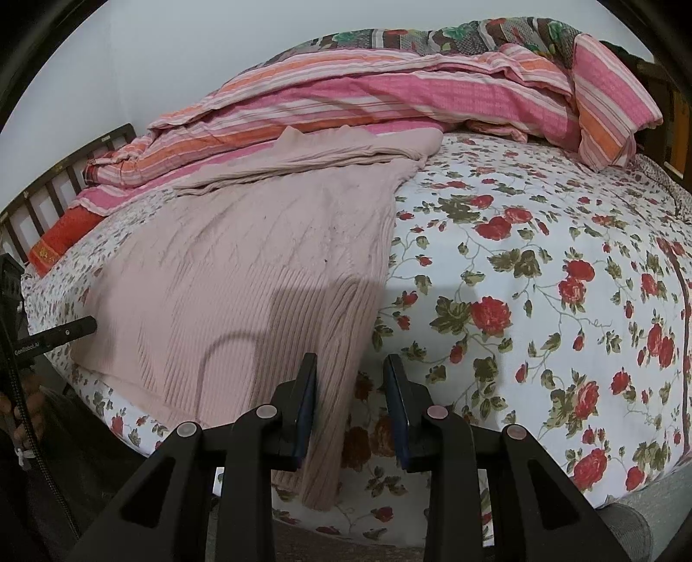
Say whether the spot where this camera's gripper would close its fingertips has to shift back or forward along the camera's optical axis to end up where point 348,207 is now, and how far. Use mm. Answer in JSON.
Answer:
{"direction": "forward", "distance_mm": 49}

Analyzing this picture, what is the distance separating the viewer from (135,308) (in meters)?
0.166

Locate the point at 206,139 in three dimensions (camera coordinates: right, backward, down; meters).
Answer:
(-0.354, -0.503, -0.380)

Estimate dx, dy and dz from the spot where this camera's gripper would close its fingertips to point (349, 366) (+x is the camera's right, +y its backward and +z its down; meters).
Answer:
(-0.002, 0.021, -0.007)

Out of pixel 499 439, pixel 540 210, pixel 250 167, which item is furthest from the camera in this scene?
pixel 250 167

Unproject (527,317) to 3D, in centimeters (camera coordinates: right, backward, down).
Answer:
(8.6, -11.0, 1.1)

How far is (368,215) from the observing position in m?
0.166

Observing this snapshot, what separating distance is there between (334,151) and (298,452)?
0.299 m

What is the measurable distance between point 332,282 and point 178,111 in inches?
31.95

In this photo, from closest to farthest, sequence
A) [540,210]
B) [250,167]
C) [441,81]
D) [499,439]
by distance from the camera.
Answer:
[499,439]
[540,210]
[250,167]
[441,81]

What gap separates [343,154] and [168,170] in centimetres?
65.6

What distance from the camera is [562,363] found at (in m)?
0.097

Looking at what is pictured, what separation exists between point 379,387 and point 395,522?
0.065m

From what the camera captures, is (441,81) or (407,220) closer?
(407,220)

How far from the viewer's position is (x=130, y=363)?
0.146 meters

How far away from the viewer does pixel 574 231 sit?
4.86 inches

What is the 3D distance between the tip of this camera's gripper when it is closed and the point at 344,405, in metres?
0.029

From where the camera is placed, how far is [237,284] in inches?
5.92

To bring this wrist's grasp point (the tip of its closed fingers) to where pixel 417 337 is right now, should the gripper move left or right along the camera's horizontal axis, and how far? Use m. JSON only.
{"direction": "right", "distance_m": 0.030}

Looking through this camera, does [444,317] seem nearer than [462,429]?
No

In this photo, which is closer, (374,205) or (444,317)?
(444,317)

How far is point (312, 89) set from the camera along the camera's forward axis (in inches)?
16.32

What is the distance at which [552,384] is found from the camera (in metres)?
0.095

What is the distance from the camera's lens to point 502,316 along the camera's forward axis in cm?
11.3

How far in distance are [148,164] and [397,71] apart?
0.733 meters

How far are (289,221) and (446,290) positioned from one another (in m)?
0.116

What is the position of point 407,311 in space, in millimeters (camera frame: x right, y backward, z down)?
(27, -127, 8)
